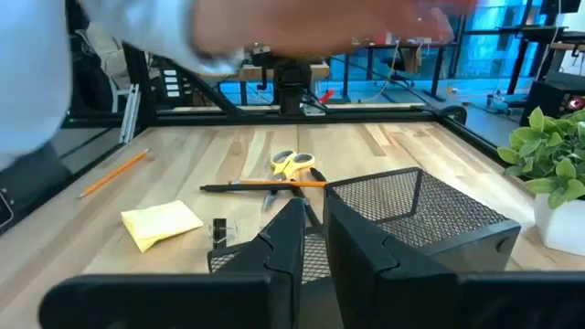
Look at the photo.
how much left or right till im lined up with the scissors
15 millimetres to the left
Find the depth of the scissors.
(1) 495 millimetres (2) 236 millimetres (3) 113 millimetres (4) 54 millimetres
1
